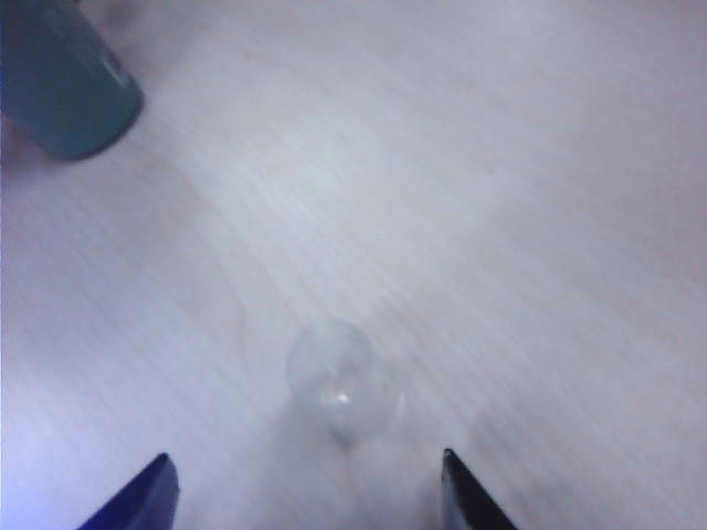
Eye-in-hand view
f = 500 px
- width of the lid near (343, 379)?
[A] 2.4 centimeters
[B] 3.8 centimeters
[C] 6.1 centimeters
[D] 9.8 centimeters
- [A] 2.4 centimeters
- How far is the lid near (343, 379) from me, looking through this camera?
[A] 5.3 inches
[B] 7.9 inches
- [A] 5.3 inches
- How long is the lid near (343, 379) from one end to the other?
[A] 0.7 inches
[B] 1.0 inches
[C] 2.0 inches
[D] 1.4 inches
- [D] 1.4 inches
